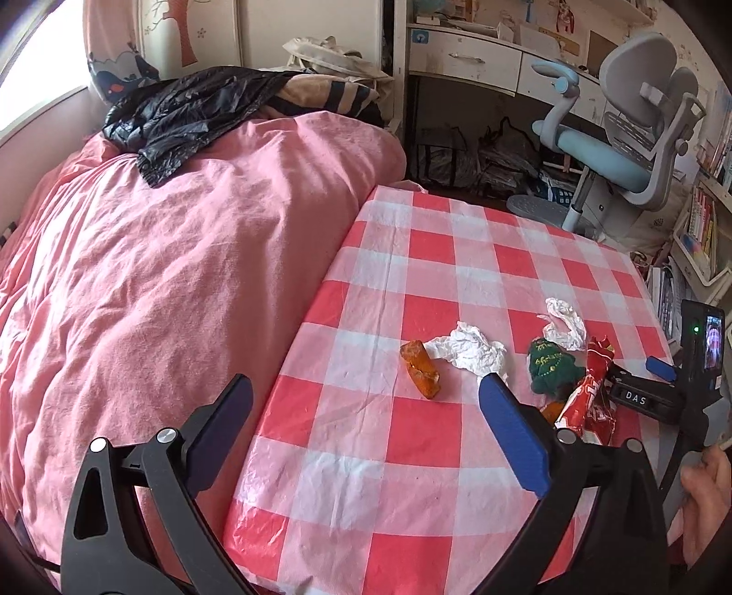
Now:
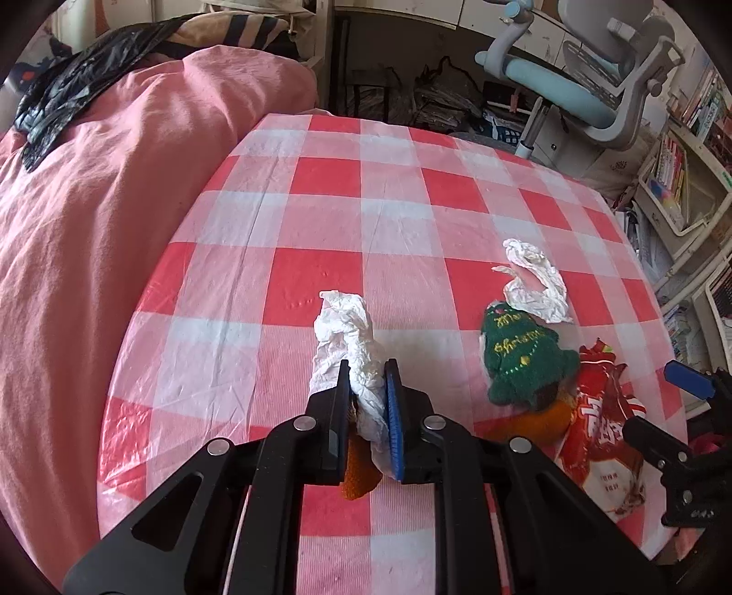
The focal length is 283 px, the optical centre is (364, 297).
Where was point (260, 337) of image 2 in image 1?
[399, 346]
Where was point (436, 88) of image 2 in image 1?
[497, 150]
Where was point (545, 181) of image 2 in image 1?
[582, 251]
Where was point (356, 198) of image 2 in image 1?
[452, 265]
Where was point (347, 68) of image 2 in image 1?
[417, 126]
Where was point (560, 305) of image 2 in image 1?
[577, 341]
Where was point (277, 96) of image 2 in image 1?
[380, 168]
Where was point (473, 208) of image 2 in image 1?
[527, 275]
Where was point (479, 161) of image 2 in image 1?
[534, 236]
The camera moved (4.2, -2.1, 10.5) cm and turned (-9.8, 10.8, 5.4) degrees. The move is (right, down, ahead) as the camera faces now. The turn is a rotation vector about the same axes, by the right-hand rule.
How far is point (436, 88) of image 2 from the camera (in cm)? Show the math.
In image 1: (497, 150)
Lens distortion: too large to triangulate
Estimated depth ~ 101.4 cm
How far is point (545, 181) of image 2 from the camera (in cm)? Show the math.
In image 1: (582, 251)
Lens distortion: too large to triangulate
Estimated depth ~ 27.4 cm
